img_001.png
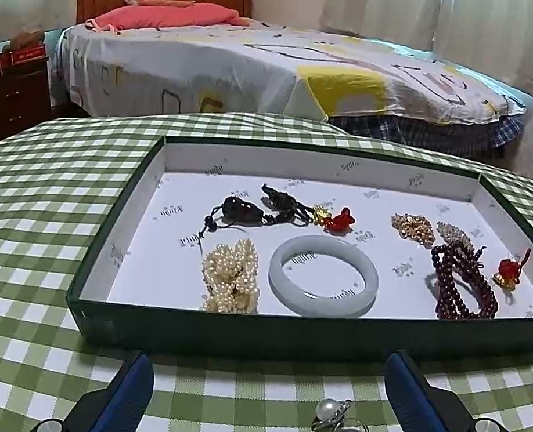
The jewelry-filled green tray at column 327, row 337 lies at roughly 0.15 m from the camera.
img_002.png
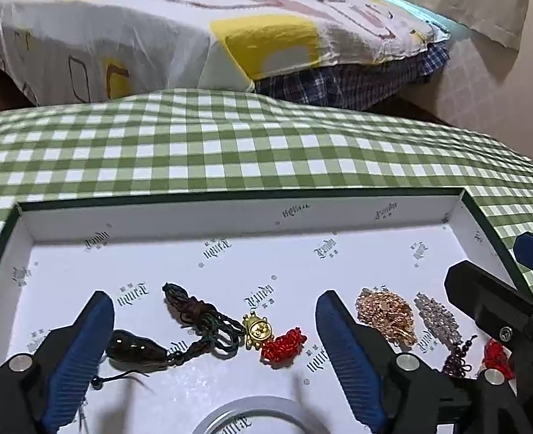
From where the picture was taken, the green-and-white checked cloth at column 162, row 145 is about 0.27 m away.
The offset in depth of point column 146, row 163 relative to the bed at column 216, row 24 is -0.11 m.
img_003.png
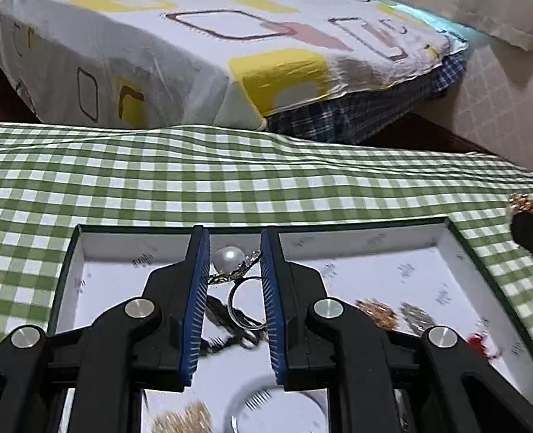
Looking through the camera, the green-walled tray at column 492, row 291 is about 0.27 m away.
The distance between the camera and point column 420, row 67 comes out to 1.04 m.
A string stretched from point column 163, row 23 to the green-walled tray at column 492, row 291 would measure 0.64 m.
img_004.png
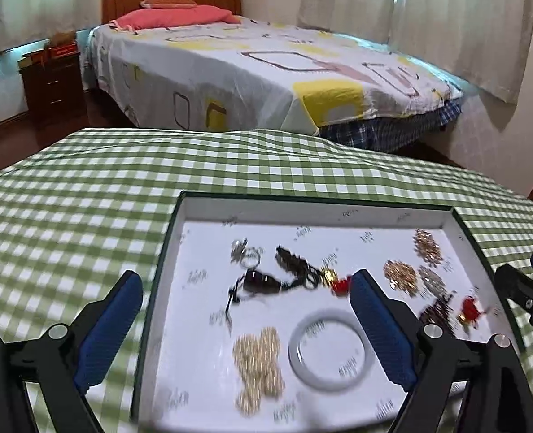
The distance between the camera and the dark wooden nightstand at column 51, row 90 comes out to 1.30 m.
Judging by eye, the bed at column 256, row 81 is 0.49 m from the camera.
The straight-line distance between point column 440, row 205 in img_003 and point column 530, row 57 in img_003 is 1.42 m.
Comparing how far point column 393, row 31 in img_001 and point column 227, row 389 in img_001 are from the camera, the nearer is point column 227, row 389 in img_001.
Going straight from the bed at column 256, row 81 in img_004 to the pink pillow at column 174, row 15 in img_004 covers 1.61 m.
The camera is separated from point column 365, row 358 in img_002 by 0.08 m.
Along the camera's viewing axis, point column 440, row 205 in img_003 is 0.41 m out.
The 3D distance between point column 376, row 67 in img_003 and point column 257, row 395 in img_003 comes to 0.75 m.
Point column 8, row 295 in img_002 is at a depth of 0.14 m.
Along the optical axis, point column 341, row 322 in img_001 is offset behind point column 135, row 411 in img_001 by 0.06 m.
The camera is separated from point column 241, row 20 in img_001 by 2.08 m.
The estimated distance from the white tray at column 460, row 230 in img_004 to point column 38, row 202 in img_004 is 0.53 m.
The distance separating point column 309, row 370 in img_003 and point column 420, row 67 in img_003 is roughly 1.18 m.
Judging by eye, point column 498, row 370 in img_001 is 0.17 m from the camera.
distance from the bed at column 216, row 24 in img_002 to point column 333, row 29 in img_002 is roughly 0.27 m
